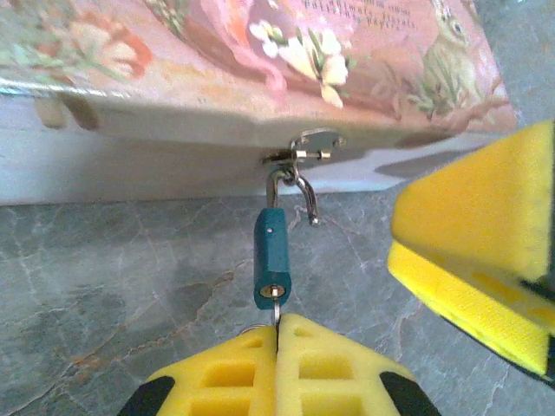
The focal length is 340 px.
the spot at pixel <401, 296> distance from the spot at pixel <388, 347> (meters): 0.03
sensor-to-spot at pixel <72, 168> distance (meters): 0.11
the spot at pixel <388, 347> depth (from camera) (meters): 0.20
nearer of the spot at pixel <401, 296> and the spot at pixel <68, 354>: spot at pixel <68, 354>
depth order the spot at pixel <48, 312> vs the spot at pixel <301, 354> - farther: spot at pixel <48, 312>
